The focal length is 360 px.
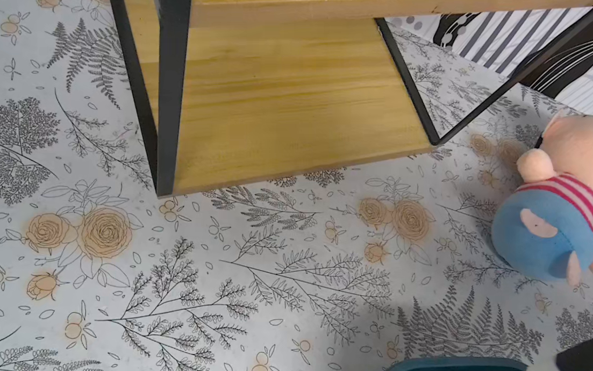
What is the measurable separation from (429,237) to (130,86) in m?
0.302

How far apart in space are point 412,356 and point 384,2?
248 millimetres

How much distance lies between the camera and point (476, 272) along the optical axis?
0.366 m

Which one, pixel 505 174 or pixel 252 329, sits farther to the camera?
pixel 505 174

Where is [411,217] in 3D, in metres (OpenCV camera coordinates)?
(0.108, 0.032, 0.366)

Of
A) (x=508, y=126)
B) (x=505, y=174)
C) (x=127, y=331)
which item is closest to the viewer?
(x=127, y=331)

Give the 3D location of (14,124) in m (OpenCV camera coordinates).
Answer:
(-0.224, -0.045, 0.271)

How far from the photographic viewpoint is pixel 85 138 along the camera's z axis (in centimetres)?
28.6

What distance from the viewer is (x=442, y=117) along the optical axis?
0.445 metres

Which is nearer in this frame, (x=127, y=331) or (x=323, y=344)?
(x=127, y=331)

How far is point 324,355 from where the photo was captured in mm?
279

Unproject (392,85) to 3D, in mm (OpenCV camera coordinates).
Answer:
(99, -96, 426)

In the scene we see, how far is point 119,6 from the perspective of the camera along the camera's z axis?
338 mm

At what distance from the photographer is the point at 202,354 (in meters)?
0.247

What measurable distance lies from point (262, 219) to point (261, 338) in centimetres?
9.3

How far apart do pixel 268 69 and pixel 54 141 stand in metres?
0.204

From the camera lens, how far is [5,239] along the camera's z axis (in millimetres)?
234

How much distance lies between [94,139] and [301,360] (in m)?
0.236

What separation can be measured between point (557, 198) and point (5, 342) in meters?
0.450

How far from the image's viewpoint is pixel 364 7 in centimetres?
19.5

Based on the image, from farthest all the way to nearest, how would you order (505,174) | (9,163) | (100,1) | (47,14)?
1. (505,174)
2. (100,1)
3. (47,14)
4. (9,163)

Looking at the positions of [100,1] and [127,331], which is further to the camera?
[100,1]

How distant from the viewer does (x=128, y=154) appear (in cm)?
29.4
